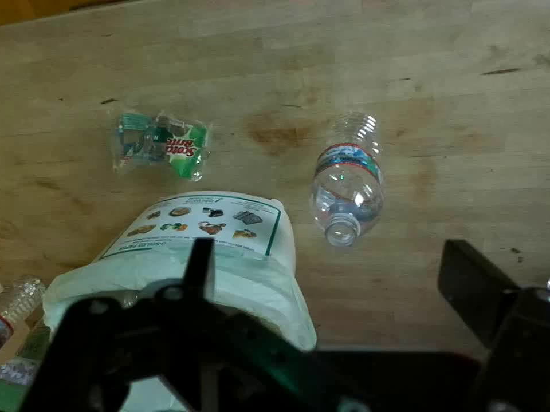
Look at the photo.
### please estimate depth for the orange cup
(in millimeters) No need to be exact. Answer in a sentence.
This photo doesn't show any orange cup.

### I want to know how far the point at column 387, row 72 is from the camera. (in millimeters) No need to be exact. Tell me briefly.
447 mm.

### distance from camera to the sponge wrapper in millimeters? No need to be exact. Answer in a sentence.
The depth is 519 mm.

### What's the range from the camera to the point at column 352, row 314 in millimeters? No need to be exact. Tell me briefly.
654 mm or so.

